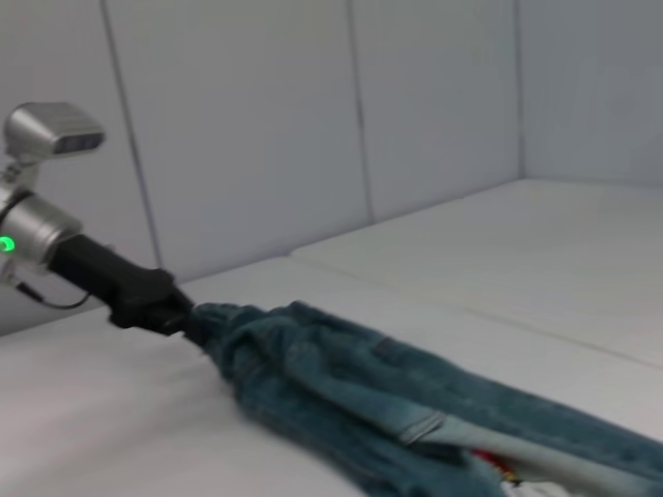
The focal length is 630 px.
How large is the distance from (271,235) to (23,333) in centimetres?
38.2

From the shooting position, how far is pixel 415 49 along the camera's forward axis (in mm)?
1090

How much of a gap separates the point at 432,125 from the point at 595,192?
1.028ft

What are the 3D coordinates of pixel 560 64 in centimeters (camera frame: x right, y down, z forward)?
(40.8, -34.1, 116.1)

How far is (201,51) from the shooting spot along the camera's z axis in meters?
0.889

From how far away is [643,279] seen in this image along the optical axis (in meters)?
0.707

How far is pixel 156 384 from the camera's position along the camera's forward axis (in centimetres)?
61.9

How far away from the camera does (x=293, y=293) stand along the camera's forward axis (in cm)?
82.8

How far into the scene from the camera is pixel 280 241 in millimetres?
1028

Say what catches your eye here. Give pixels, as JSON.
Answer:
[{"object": "shorts", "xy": [363, 395]}]

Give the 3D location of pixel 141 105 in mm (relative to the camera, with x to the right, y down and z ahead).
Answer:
(-268, -198, 860)

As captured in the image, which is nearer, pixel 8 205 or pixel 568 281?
pixel 8 205

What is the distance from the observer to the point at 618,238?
0.859 m

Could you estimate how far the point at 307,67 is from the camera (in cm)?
98.4

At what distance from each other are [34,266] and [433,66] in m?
0.803

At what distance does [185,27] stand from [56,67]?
0.180 metres

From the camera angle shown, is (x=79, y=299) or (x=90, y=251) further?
(x=79, y=299)

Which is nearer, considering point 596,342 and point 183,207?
point 596,342
